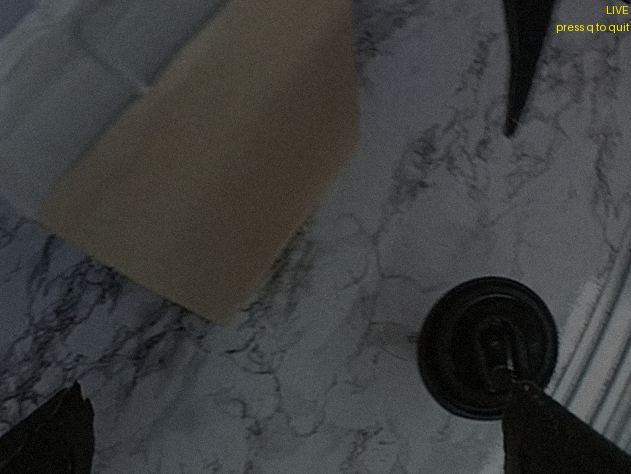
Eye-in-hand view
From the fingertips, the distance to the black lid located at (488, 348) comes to 20 cm.
